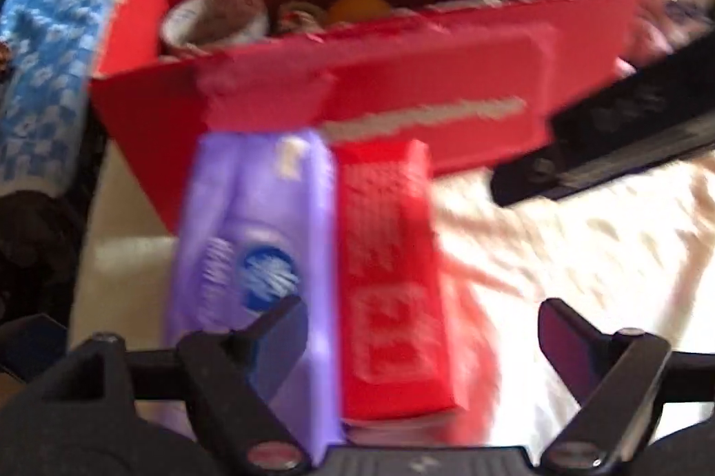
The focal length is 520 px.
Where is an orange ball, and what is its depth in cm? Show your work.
Location: (356, 7)
Endpoints: (328, 11), (389, 4)
Size in pixels = sqrt((389 - 328)**2 + (11 - 4)**2) = 61 px
Real size ~ 4.6 cm
Distance = focal length * real size / size in pixels = 520 * 4.6 / 61 = 39.2 cm
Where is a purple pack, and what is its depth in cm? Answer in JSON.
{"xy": [257, 234], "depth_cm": 18.8}
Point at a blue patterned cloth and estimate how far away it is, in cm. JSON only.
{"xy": [54, 16], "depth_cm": 48.7}
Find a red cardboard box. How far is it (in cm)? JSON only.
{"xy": [467, 78], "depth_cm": 26.9}
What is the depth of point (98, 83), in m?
0.20
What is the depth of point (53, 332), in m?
0.67
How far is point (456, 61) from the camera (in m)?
0.26
